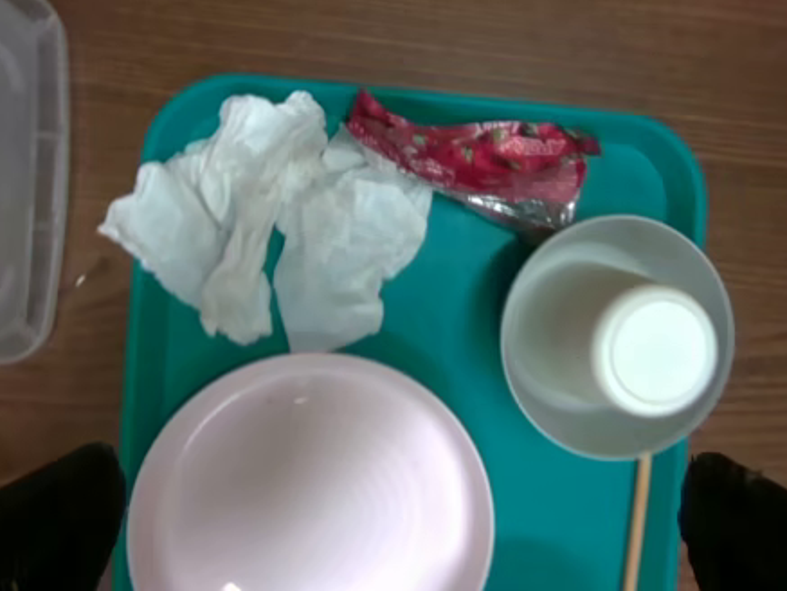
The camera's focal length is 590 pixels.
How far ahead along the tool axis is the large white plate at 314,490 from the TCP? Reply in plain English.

Depth-wise, along the approach, the large white plate at 314,490 lies in front of the fingers by 15.6 cm.

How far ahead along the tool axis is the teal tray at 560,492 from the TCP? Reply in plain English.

Depth-wise, along the approach, the teal tray at 560,492 lies in front of the fingers by 17.2 cm.

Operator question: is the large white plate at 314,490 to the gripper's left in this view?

Yes.

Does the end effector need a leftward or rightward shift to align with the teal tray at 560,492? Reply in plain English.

Relative to my fingers, the teal tray at 560,492 is on my right.

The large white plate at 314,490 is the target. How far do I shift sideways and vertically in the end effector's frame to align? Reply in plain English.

The sideways and vertical offset from the gripper's axis to the large white plate at 314,490 is 4.8 cm left and 17.1 cm down.

